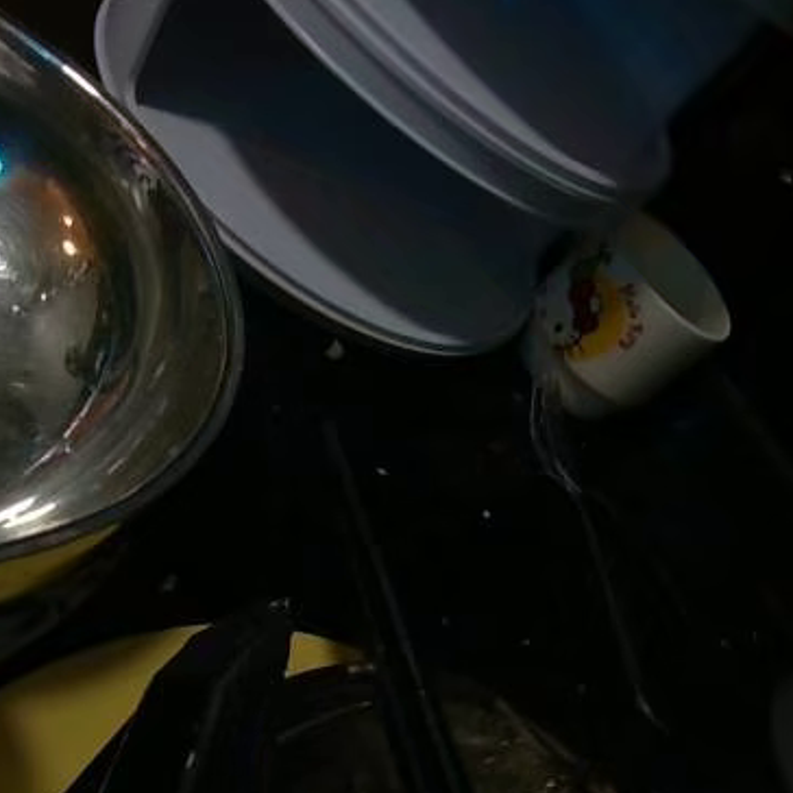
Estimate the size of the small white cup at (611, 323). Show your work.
True span: about 8.3 cm
Opposite edges: (556, 366), (696, 259)
Span in the image = sqrt((696 - 556)^2 + (366 - 259)^2) = 176 px
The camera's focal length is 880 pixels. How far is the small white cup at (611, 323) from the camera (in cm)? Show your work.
Distance = focal length * true span / span in the image = 880 * 8.3 / 176 = 41.5 cm
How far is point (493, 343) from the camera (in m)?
0.39
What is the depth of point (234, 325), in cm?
19.8
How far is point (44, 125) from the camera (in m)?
0.21
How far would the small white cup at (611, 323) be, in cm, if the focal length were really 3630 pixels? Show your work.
Distance = focal length * true span / span in the image = 3630 * 8.3 / 176 = 171.2 cm
